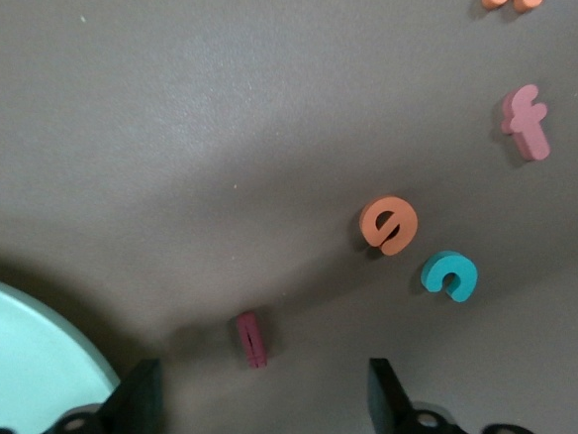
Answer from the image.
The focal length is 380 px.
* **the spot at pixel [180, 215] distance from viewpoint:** 18 cm
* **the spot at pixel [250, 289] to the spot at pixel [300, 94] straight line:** 9 cm
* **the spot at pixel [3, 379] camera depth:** 18 cm
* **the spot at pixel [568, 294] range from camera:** 19 cm
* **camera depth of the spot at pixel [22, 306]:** 15 cm
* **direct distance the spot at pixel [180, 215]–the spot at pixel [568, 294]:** 20 cm
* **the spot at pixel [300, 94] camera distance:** 17 cm
